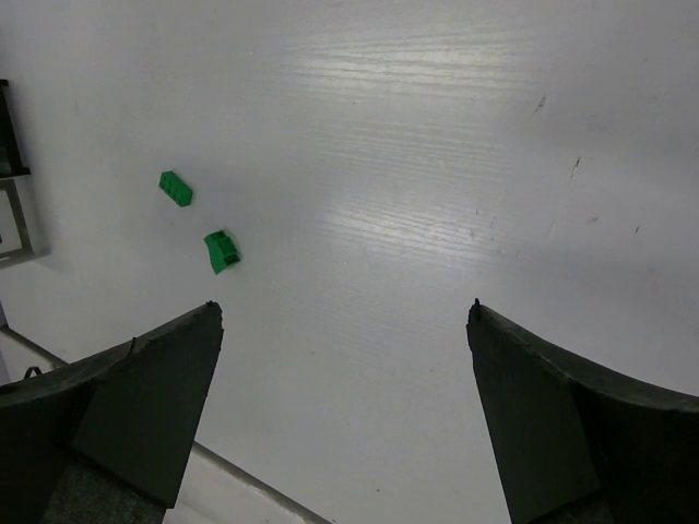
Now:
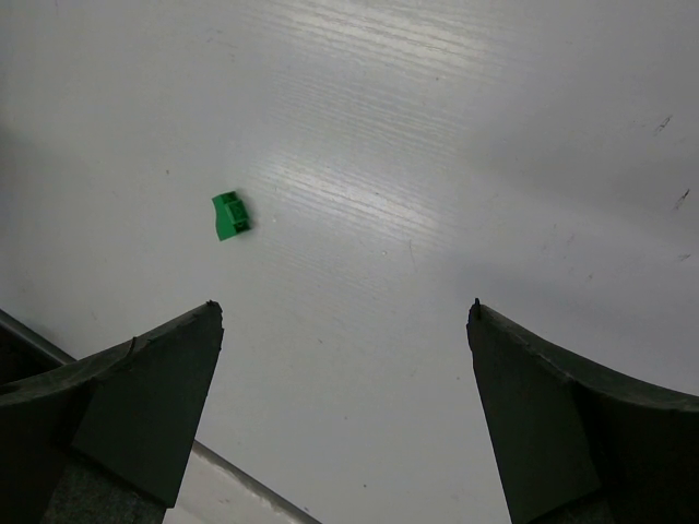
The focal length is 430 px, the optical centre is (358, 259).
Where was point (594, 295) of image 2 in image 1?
[527, 271]
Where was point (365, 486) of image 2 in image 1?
[378, 490]
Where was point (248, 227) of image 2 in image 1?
[238, 259]
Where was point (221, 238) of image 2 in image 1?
[216, 272]
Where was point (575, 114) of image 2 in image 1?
[468, 110]
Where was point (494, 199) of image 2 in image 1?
[422, 198]
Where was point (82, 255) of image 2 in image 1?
[121, 306]
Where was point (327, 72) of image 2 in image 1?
[272, 116]
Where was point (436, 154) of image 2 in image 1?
[368, 168]
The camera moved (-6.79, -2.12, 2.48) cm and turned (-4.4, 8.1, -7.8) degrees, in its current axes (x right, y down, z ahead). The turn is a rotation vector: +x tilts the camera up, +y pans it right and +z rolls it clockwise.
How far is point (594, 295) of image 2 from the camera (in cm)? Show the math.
In image 1: (527, 271)
Lens distortion: small
Corrected for the turn = (527, 271) rotated by (4.4, -8.1, 7.8) degrees = (459, 256)
Disparity in x = 459 - 594 = -135 px
Pixels from centre = 459 - 358 = 101 px
Depth = (focal length * move right - pixels from centre * move ahead) / disparity = (430 * (-6.79) - 101 * 2.48) / (-135) = (-2919.7 - 250.48) / (-135) = -3170.18 / (-135) = 23.5 cm
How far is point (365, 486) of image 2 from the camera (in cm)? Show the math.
In image 1: (378, 490)
Lens distortion: small
Corrected for the turn = (378, 490) rotated by (4.4, -8.1, 7.8) degrees = (289, 447)
Disparity in x = 289 - 365 = -76 px
Pixels from centre = 289 - 358 = -69 px
Depth = (focal length * move right - pixels from centre * move ahead) / disparity = (430 * (-6.79) - (-69) * 2.48) / (-76) = (-2919.7 - (-171.12)) / (-76) = -2748.58 / (-76) = 36.2 cm
